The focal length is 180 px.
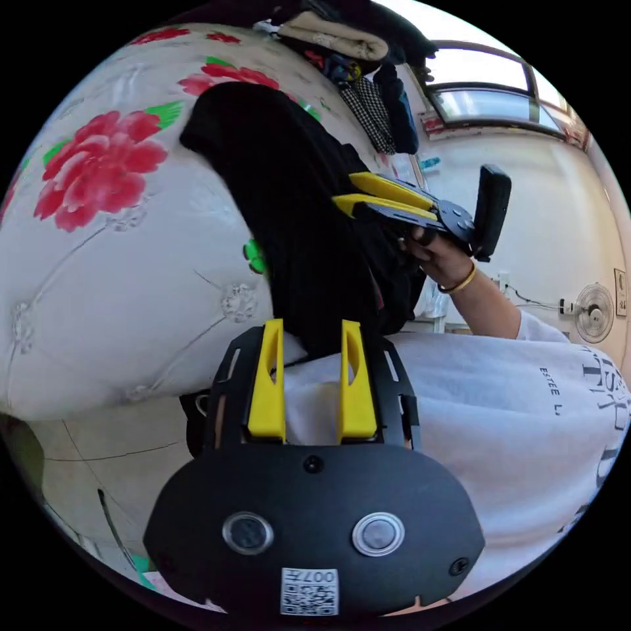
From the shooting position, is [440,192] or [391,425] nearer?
[391,425]

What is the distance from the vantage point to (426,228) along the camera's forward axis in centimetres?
15.0

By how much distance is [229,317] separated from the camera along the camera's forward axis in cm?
14.5

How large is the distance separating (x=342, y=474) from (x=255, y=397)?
0.045 m

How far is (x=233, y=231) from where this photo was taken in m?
0.144

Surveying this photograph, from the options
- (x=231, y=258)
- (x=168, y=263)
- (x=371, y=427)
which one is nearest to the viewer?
(x=371, y=427)

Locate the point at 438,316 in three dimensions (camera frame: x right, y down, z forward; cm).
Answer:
(100.9, -2.6, 136.7)

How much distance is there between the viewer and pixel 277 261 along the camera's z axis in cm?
17.2

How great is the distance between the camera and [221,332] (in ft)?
0.464

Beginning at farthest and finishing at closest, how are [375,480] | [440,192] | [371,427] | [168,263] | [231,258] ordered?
[440,192] → [231,258] → [168,263] → [371,427] → [375,480]

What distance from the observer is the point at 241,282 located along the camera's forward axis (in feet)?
0.501

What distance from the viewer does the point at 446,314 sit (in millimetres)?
1422

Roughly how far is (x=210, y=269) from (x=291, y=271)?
0.076m

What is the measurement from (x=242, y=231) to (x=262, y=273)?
0.044 meters

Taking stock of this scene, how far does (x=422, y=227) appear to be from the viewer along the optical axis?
0.492 ft

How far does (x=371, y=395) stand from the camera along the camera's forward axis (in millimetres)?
74

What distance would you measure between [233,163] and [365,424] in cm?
22.6

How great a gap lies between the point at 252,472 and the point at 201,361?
0.122 m

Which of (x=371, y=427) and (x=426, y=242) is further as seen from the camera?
(x=426, y=242)

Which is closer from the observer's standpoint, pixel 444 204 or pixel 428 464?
pixel 428 464

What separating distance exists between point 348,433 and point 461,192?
6.496 ft

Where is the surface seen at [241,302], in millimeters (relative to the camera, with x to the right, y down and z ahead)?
(-68, -15, 154)

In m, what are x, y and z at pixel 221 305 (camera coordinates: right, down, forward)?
(-0.080, -0.011, 0.140)
